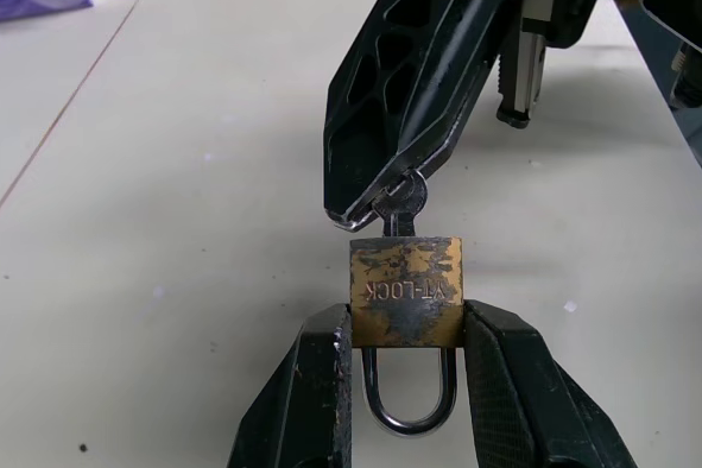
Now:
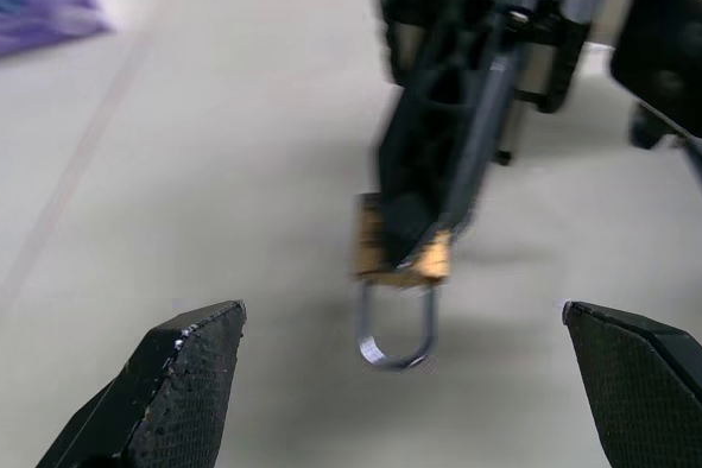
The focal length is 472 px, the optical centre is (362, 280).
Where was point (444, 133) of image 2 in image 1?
moved
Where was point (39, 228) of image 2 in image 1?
[2, 210]
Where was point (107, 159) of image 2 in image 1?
[82, 140]
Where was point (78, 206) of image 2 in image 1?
[47, 188]
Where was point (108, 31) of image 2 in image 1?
[92, 6]
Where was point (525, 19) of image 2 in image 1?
out of view
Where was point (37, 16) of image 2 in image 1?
out of view
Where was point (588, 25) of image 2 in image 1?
out of view
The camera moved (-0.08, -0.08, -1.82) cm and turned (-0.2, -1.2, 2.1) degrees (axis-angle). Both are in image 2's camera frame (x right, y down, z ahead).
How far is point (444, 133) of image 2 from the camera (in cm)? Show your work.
In image 1: it moved, so can't triangulate
Estimated depth: about 10.6 cm
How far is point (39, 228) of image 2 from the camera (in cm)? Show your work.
In image 1: (2, 210)
Lens distortion: too large to triangulate
Estimated depth: about 26.5 cm
